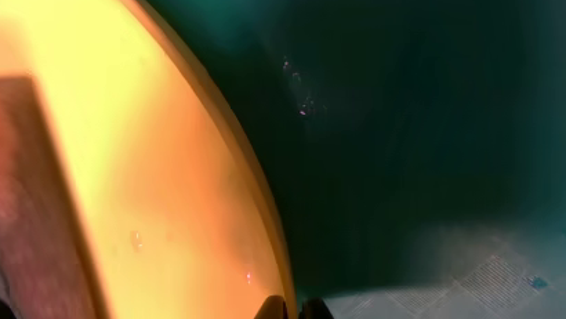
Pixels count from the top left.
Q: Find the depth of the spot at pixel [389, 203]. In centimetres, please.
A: Approximately 9.4 cm
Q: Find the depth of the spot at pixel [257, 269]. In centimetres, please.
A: Approximately 10.5 cm
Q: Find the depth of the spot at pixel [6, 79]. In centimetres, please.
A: Approximately 11.1 cm
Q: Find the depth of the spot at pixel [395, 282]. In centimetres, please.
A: Approximately 9.9 cm
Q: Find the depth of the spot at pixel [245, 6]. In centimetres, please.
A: Approximately 8.9 cm
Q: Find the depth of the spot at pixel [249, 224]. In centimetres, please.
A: Approximately 10.2 cm
